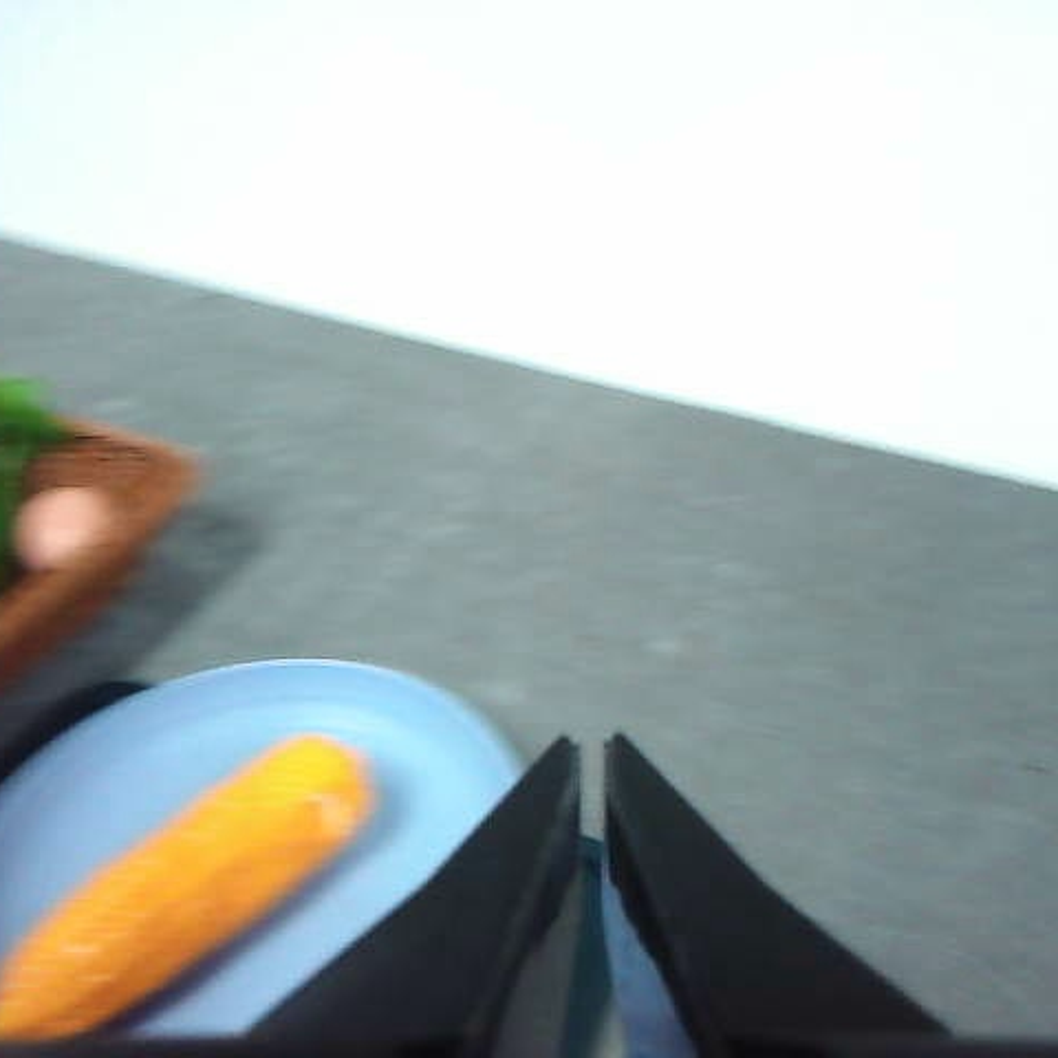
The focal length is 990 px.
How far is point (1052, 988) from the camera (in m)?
0.381
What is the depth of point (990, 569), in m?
0.614
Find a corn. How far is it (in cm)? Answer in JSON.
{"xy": [232, 854], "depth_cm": 33.8}
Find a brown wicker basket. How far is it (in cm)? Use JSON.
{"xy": [36, 611], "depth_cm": 41.4}
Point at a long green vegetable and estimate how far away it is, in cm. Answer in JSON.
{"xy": [7, 413], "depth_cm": 51.2}
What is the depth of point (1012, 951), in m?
0.393
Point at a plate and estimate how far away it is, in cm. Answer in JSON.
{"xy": [139, 759], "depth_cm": 40.9}
